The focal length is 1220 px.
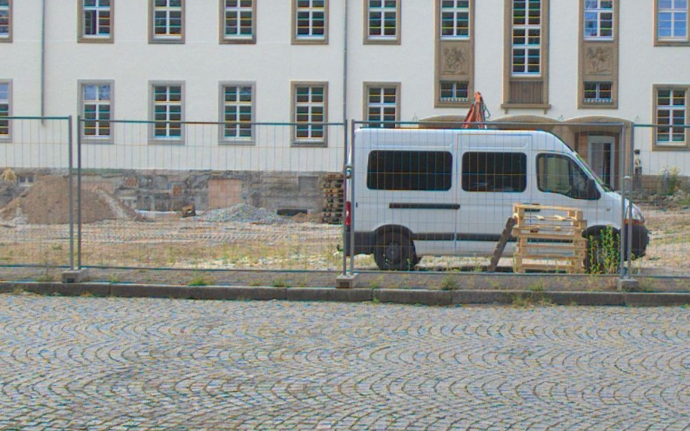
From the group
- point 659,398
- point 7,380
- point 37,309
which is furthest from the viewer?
point 37,309

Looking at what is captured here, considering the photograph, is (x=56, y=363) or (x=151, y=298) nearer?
(x=56, y=363)

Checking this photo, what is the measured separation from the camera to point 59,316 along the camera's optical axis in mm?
12716

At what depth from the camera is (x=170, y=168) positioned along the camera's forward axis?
5099 centimetres

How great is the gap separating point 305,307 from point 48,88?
131 feet

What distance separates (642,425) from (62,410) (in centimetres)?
357

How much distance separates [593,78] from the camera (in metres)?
48.2

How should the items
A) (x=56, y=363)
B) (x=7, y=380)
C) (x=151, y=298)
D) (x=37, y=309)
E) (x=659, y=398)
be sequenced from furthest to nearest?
(x=151, y=298)
(x=37, y=309)
(x=56, y=363)
(x=7, y=380)
(x=659, y=398)

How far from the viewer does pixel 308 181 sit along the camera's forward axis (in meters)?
50.2

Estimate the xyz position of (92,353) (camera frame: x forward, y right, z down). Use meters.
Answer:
(9.96, -2.00, 1.05)

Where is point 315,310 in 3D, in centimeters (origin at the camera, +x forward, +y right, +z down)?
(1349, -32, 100)

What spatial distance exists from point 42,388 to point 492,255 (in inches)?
520

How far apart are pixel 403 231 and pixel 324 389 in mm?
13007

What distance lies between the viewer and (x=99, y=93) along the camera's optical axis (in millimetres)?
51526

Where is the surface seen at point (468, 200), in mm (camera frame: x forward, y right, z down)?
(20775, 2114, -234)

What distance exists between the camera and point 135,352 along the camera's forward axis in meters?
10.0

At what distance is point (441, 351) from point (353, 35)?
40471 millimetres

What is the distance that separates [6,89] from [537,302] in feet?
136

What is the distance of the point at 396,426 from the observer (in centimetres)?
713

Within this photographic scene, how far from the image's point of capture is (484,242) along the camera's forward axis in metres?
20.7

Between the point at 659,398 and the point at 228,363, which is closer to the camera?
the point at 659,398

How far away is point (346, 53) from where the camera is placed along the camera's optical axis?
1953 inches

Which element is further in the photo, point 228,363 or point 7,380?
point 228,363
